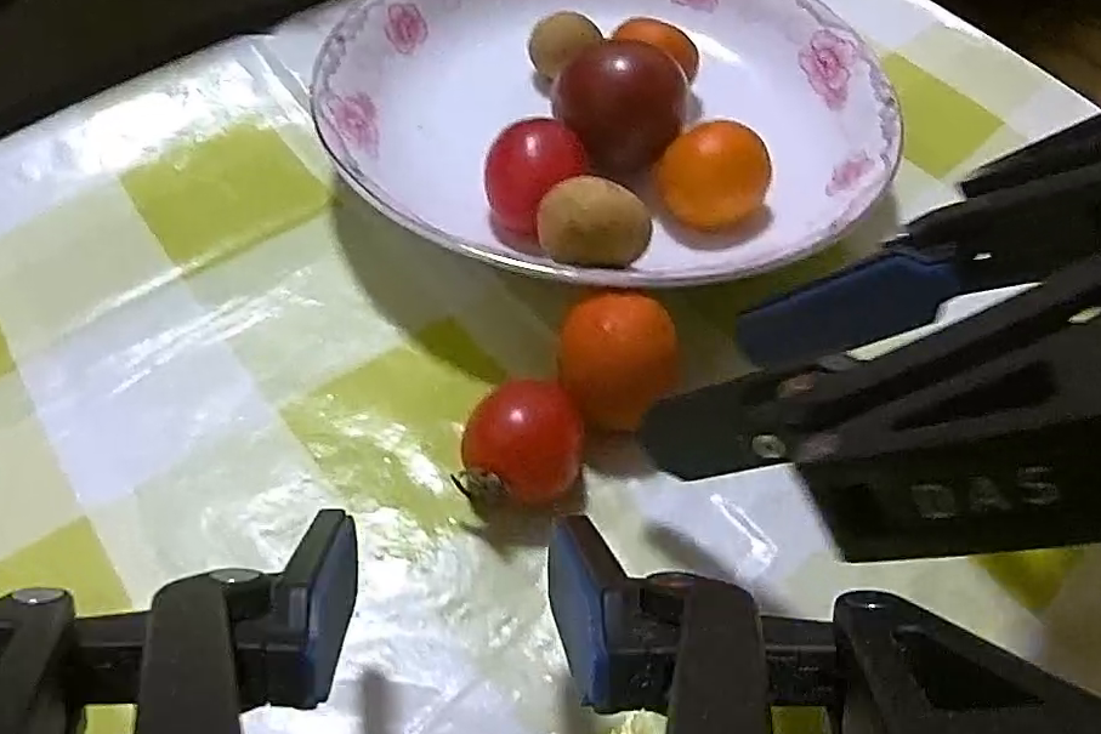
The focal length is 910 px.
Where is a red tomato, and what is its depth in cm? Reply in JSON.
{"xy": [534, 176], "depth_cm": 24.6}
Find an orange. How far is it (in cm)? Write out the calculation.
Pixel: (617, 357)
Endpoints: (617, 294), (617, 434)
Apparent size = 434 - 294 = 140 px
True size ~ 3.4 cm
Distance = focal length * true size / apparent size = 910 * 3.4 / 140 = 22.1 cm
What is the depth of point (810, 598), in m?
0.192
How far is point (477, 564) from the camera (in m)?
0.202
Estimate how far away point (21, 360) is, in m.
0.241
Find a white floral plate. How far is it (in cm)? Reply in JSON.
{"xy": [443, 51], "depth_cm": 31.3}
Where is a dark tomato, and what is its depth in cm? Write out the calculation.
Pixel: (620, 95)
Endpoints: (577, 57), (667, 147)
Apparent size = sqrt((667 - 577)**2 + (147 - 57)**2) = 127 px
True size ~ 3.8 cm
Distance = focal length * true size / apparent size = 910 * 3.8 / 127 = 27.2 cm
